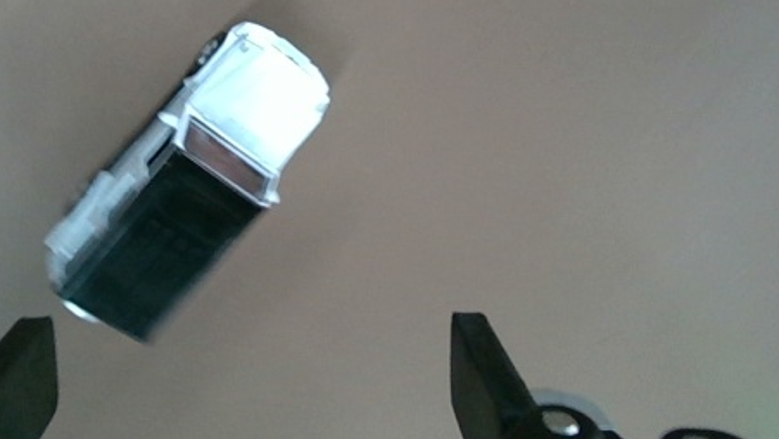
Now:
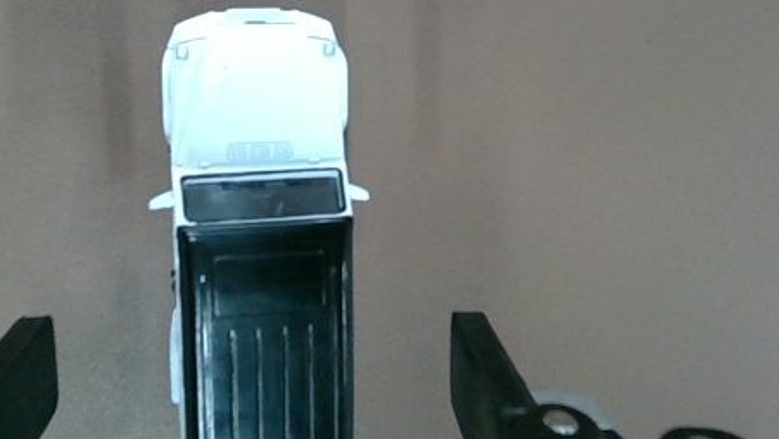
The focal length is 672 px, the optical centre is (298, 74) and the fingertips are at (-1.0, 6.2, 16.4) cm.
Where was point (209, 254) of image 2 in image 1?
[178, 173]
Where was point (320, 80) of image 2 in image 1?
[301, 118]
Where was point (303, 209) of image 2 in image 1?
[242, 184]
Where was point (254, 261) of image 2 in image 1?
[198, 194]
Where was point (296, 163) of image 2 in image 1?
[253, 154]
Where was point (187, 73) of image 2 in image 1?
[238, 60]
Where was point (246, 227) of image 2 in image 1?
[208, 172]
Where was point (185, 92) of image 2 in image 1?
[228, 69]
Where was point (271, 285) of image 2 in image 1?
[197, 212]
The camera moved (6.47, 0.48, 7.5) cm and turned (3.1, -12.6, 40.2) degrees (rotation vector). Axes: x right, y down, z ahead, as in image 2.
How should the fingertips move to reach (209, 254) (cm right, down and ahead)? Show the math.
In image 1: (178, 173)
Lens distortion: small
Without the rotation = (178, 173) rotated by (-3.1, 12.6, -40.2) degrees = (420, 212)
Shift in x = 420 - 209 = 211 px
Pixels from centre = 420 - 298 = 122 px
Depth = (focal length * move right - pixels from centre * move ahead) / shift = (672 * 6.47 - 122 * 7.5) / 211 = (4347.84 - 915) / 211 = 3432.84 / 211 = 16.3 cm
Right of the camera = (x - centre x) * depth / focal length = (209 - 298) * 16.3 / 672 = -2.2 cm
Down from the camera = (y - centre y) * depth / focal length = (254 - 74) * 16.3 / 672 = 4.4 cm
Offset = (right, down, depth) - fingertips = (-2.2, 4.4, 16.3) - (-1.0, 6.2, 16.4) = (-1.2, -1.8, -0.1) cm
Between the fingers? no
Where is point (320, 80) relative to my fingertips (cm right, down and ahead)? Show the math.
In image 1: (301, 118)
Lens distortion: small
Without the rotation = (301, 118) rotated by (-3.1, 12.6, -40.2) degrees = (481, 90)
Shift in x = 481 - 320 = 161 px
Pixels from centre = 481 - 298 = 183 px
Depth = (focal length * move right - pixels from centre * move ahead) / shift = (672 * 6.47 - 183 * 7.5) / 161 = (4347.84 - 1372.5) / 161 = 2975.34 / 161 = 18.5 cm
Right of the camera = (x - centre x) * depth / focal length = (320 - 298) * 18.5 / 672 = 0.6 cm
Down from the camera = (y - centre y) * depth / focal length = (80 - 74) * 18.5 / 672 = 0.2 cm
Offset = (right, down, depth) - fingertips = (0.6, 0.2, 18.5) - (-1.0, 6.2, 16.4) = (1.6, -6.0, 2.1) cm
Between the fingers? no
